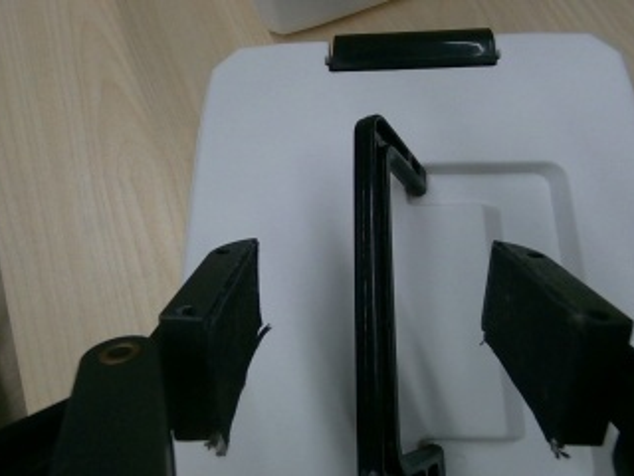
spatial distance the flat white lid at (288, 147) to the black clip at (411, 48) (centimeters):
6.7
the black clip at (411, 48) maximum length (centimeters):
6.8
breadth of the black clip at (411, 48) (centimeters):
1.6
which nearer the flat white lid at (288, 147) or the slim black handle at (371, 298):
slim black handle
